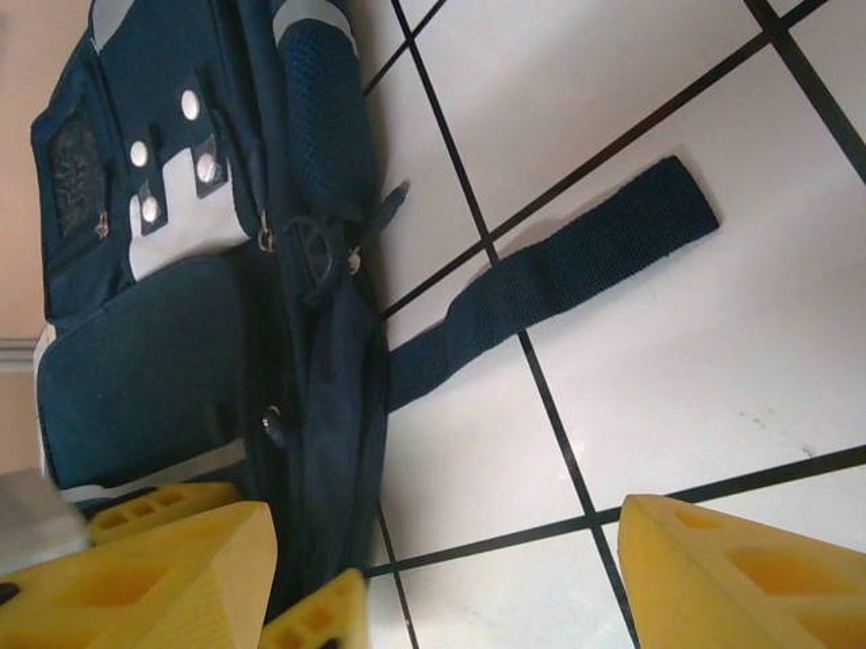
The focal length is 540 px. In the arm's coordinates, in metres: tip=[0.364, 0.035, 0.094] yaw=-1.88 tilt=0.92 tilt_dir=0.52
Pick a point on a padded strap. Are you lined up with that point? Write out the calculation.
Padded strap: pixel (659, 212)
Where the gripper would land if lowered vertically: (647, 469)
Gap right in the picture ≈ 0.010 m
Gap up in the picture ≈ 0.073 m
Picture right, in the arm's axes = (cos(yaw), sin(yaw)) = (cos(-1.88), sin(-1.88)) = (-0.304, -0.953)
Picture up, in the arm's axes = (-sin(yaw), cos(yaw)) = (0.953, -0.304)
Move = gap right × picture right + gap up × picture up = 0.010 × (-0.304, -0.953) + 0.073 × (0.953, -0.304) = (0.067, -0.032) m
New position = tip + move = (0.364, 0.035) + (0.067, -0.032) = (0.431, 0.003) m
Distance to move = √(0.067² + (-0.032)²) = 0.074 m
Lined up (within 0.02 m)? 0.074 ≥ 0.02, so no
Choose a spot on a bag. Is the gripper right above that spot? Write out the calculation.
Bag: pixel (203, 141)
Where the gripper would land if lowered vertically: (647, 469)
Gap right in the picture ≈ -0.194 m
Gap up in the picture ≈ 0.151 m
Picture right, in the arm's axes = (cos(yaw), sin(yaw)) = (cos(-1.88), sin(-1.88)) = (-0.304, -0.953)
Picture up, in the arm's axes = (-sin(yaw), cos(yaw)) = (0.953, -0.304)
Move = gap right × picture right + gap up × picture up = -0.194 × (-0.304, -0.953) + 0.151 × (0.953, -0.304) = (0.203, 0.139) m
New position = tip + move = (0.364, 0.035) + (0.203, 0.139) = (0.567, 0.174) m
Distance to move = √(0.203² + 0.139²) = 0.246 m
Lined up (within 0.02 m)? 0.246 ≥ 0.02, so no
